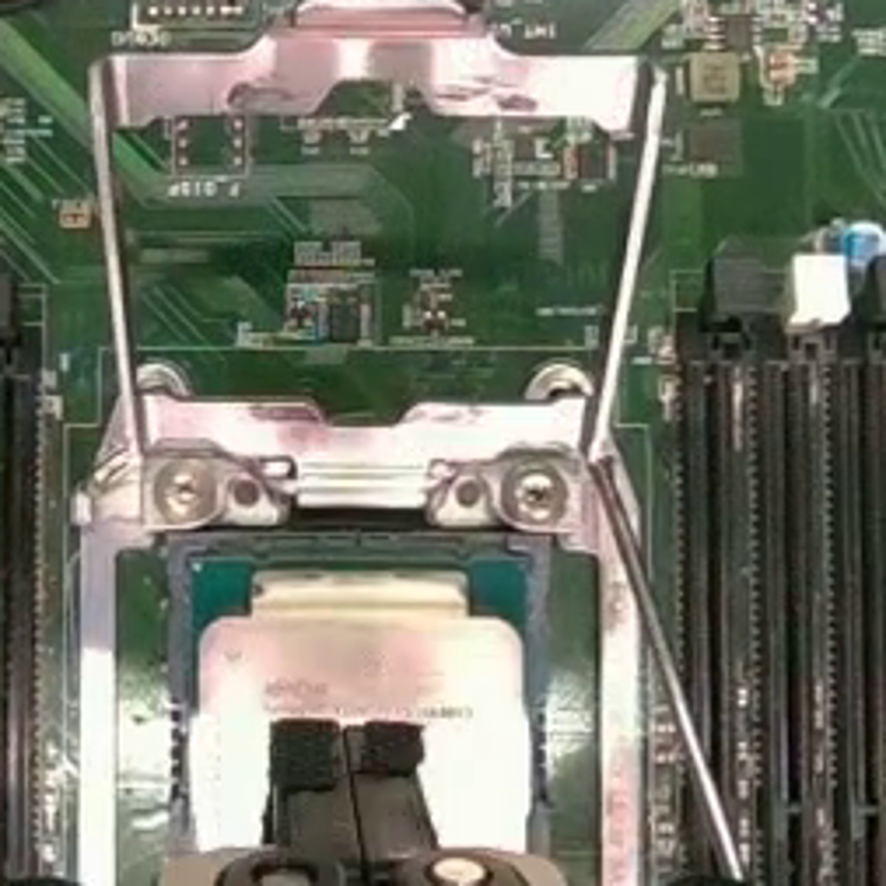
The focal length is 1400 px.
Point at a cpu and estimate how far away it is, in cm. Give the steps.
Position in the image: (369, 642)
Edges: (194, 707), (527, 711)
Span in pixels = sqrt((527 - 194)**2 + (711 - 707)**2) = 333 px
Real span ~ 4.3 cm
Distance from the camera = focal length * real span / span in pixels = 1400 * 4.3 / 333 = 18.1 cm
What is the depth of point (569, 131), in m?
0.19
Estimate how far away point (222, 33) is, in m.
0.20
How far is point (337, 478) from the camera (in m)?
0.18
